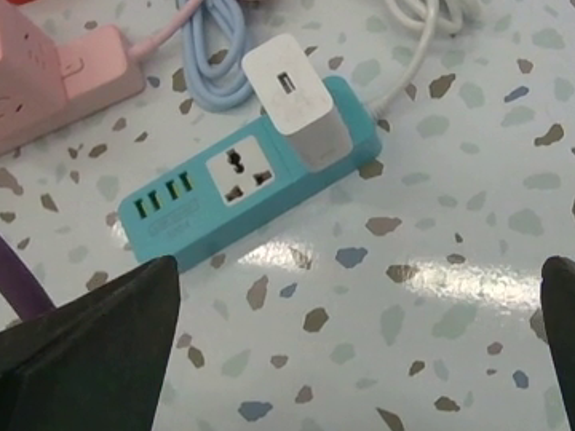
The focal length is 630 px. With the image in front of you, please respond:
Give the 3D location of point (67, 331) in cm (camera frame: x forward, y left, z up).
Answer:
(10.4, 3.4, -1.8)

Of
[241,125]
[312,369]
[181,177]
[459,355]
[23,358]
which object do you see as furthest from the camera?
[241,125]

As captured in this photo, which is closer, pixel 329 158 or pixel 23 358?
pixel 23 358

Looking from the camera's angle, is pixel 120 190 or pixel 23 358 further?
pixel 120 190

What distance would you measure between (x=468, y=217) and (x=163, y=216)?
178 millimetres

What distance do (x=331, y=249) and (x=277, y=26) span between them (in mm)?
162

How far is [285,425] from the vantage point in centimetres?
35.6

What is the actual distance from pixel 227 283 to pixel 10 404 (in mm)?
303

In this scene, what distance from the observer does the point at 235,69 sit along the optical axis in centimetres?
41.6

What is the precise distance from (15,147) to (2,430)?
0.42 meters

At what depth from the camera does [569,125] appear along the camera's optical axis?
35.3 cm

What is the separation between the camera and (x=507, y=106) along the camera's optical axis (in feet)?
1.20

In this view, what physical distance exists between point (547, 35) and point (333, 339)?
227mm

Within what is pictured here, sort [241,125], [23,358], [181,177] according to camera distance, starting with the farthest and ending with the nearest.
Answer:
1. [241,125]
2. [181,177]
3. [23,358]

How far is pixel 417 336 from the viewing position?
1.140 ft

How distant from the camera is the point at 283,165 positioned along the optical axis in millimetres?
367

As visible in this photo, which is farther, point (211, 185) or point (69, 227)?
point (69, 227)

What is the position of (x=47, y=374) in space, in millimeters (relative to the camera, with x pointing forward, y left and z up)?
(95, 34, -23)

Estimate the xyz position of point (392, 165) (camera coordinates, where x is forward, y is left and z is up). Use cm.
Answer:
(37.9, -6.4, 3.1)

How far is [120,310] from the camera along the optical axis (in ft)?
0.39

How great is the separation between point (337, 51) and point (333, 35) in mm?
13

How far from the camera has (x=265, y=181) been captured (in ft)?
1.20

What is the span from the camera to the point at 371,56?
0.40 m
